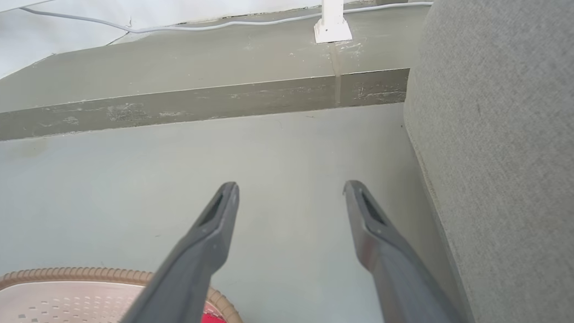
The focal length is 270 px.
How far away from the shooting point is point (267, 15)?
68.8cm

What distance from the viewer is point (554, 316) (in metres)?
0.127

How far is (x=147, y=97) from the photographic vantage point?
1.671ft

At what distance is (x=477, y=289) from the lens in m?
0.195

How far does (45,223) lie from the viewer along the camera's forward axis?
433 mm

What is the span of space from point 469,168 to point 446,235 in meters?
0.081

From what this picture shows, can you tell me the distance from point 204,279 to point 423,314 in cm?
5.6

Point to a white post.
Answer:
(332, 15)

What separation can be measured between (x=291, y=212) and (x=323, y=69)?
0.264 m

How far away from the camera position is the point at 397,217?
36.8 cm

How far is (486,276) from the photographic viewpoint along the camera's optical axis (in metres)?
0.183

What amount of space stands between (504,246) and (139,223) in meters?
0.445

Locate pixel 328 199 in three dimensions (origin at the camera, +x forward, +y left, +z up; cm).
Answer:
(40.0, -6.2, -5.6)

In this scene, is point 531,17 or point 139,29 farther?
point 139,29

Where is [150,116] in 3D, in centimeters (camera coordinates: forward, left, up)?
(54.2, 27.9, 9.1)

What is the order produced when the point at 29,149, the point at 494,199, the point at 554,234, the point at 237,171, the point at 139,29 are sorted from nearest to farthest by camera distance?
1. the point at 554,234
2. the point at 494,199
3. the point at 237,171
4. the point at 29,149
5. the point at 139,29

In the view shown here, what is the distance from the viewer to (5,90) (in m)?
0.602

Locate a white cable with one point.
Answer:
(200,28)

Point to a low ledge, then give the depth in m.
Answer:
(177,106), 0.523 m

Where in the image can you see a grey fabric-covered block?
(533, 136)

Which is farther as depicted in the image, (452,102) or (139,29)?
(139,29)
